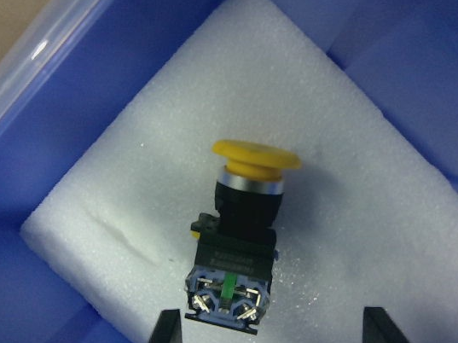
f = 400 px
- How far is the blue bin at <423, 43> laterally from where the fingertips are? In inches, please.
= right by 1.4
